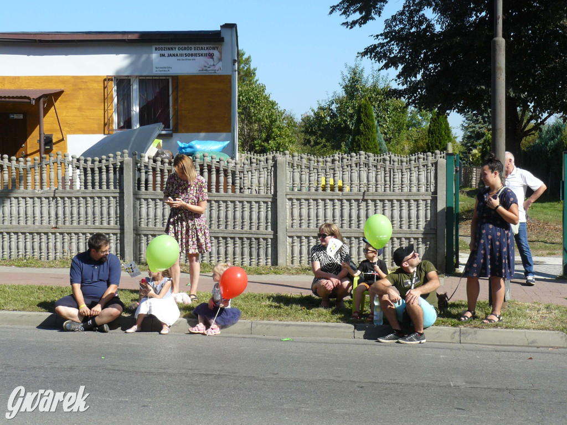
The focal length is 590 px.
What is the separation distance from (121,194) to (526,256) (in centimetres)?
703

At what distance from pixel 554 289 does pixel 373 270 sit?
3.36m

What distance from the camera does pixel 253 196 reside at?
34.1 ft

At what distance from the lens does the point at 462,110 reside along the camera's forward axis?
20094 mm

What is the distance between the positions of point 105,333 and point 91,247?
103 centimetres

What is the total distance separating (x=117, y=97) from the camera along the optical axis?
1817cm

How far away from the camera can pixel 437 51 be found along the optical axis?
60.5 ft

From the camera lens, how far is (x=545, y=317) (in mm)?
6895

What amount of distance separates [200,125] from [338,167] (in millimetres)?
8953

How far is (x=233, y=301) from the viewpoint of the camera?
777 cm

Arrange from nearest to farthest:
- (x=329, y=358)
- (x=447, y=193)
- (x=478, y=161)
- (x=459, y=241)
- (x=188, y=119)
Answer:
(x=329, y=358) < (x=447, y=193) < (x=459, y=241) < (x=188, y=119) < (x=478, y=161)

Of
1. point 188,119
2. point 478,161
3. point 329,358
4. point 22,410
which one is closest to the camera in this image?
point 22,410

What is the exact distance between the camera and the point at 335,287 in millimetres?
7375

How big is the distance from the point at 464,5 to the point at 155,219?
12.2 m

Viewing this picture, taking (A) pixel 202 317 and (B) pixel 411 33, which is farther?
(B) pixel 411 33

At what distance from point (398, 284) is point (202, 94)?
12904mm

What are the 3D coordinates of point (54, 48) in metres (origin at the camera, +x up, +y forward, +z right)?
(4.93, 17.66, -6.90)

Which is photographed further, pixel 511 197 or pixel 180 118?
pixel 180 118

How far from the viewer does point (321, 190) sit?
10234mm

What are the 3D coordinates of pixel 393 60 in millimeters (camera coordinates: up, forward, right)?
(4904, 18828, 3533)

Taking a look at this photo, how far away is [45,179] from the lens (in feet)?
36.5

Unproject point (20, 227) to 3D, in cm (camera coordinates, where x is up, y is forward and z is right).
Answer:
(-28, 1112, -500)

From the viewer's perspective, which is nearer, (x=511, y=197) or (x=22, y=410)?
(x=22, y=410)
